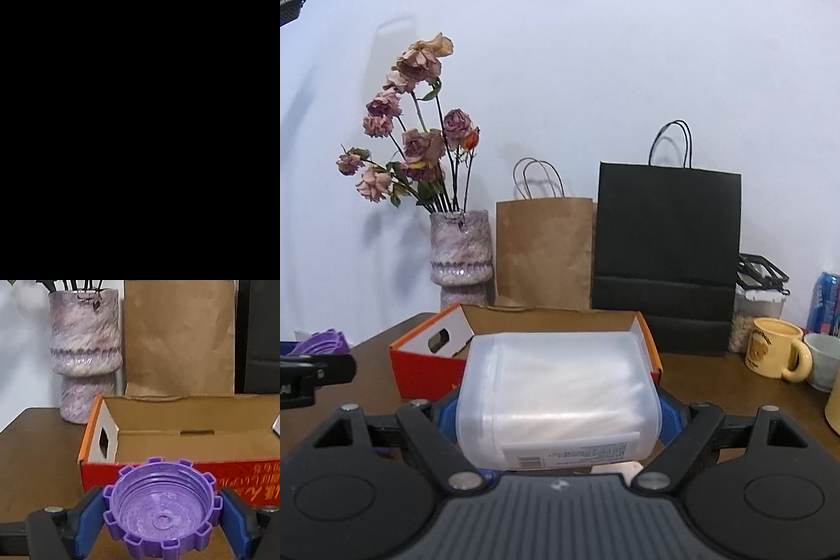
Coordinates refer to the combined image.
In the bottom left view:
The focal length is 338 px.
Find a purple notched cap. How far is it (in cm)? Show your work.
Position in the image: (162, 511)
Edges: (107, 504), (219, 516)
Size in pixels = √((219 - 107)² + (516 - 504)²) = 113 px
True size ≈ 4.7 cm
Distance from the camera = focal length · true size / size in pixels = 338 · 4.7 / 113 = 14.1 cm
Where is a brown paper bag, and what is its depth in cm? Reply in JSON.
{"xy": [178, 335], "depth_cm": 59.6}
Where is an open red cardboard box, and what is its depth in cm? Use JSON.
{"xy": [255, 484], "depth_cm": 35.5}
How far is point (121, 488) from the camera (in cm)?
14.9
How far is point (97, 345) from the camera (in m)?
0.551
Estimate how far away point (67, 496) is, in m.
0.391
